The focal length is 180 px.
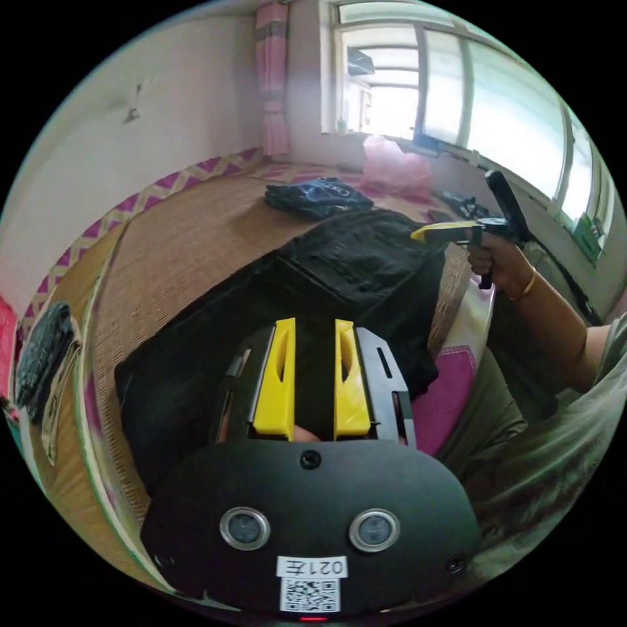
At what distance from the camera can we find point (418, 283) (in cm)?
34.3

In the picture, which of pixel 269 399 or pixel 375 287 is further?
pixel 375 287

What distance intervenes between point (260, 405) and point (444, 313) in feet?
1.281

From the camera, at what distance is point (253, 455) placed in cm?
4.6

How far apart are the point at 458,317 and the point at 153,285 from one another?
79.5cm

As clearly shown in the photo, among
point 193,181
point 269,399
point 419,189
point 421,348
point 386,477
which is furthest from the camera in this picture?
point 193,181

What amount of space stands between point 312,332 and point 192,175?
223.9 cm

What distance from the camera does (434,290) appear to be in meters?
0.340

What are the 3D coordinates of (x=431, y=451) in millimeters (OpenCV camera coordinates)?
(171, 196, 197)

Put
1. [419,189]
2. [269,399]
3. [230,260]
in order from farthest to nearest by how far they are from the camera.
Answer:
1. [419,189]
2. [230,260]
3. [269,399]

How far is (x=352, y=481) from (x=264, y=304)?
0.304 m

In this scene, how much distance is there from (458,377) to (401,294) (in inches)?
7.35

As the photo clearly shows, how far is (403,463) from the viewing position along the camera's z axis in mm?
43

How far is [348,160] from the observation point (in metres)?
1.143

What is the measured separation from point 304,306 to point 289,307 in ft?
0.084

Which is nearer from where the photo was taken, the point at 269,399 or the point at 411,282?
the point at 269,399

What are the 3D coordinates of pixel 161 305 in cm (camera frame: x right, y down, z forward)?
(-38.2, -3.2, 36.1)

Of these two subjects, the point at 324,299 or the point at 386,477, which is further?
the point at 324,299

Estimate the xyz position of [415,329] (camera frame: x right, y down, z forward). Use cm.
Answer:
(16.7, 1.8, 28.3)

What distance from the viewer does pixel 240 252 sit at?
18.39 inches

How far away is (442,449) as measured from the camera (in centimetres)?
19.6

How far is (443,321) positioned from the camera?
12.49 inches

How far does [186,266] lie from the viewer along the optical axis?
44.6 centimetres
